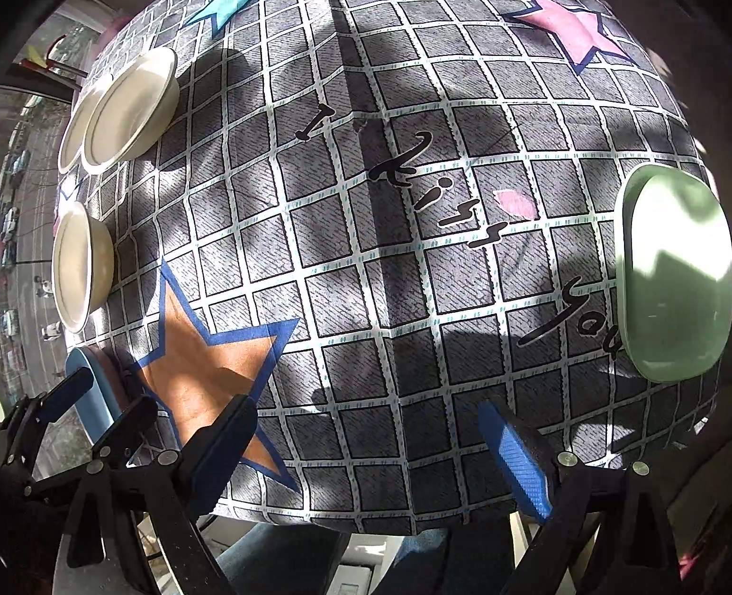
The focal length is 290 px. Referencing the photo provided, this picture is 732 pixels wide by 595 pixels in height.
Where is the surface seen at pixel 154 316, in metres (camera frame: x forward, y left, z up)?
(0.150, 0.134, -0.010)

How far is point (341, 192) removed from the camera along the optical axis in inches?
4.51

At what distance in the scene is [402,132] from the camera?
0.111 metres

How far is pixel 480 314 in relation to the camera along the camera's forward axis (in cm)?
11.2

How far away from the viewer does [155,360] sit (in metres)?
0.154

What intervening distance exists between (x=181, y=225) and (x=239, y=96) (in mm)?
79

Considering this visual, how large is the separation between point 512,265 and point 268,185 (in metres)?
0.111

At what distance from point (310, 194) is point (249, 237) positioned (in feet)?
0.117

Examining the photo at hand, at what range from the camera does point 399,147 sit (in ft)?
0.367

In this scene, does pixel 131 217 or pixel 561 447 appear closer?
pixel 561 447

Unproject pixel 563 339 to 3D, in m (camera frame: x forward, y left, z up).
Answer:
(0.105, -0.085, -0.017)

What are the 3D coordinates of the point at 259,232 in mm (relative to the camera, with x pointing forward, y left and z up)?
(126, 49, 30)

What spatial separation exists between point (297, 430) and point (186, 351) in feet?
0.261

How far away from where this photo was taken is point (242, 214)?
0.126m

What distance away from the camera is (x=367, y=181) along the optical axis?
11.2cm

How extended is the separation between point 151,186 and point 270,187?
9.7 centimetres

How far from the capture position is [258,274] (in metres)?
0.128

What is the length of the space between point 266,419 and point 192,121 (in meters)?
0.178

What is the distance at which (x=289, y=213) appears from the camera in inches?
4.76
